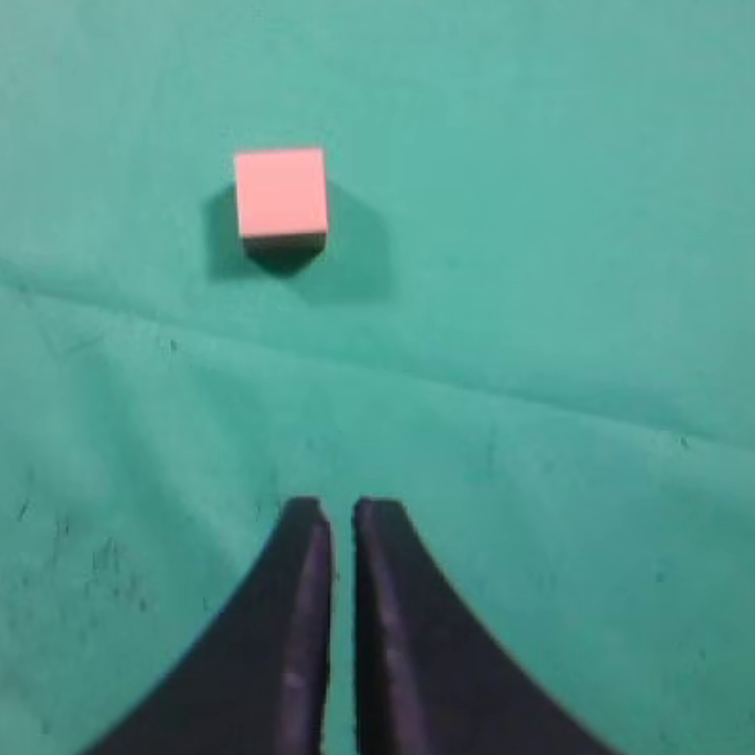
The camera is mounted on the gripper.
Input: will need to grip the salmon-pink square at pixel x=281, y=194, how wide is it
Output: Just about 3.0 centimetres.
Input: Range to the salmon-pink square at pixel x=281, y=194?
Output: It's roughly 32.3 centimetres from the lens.
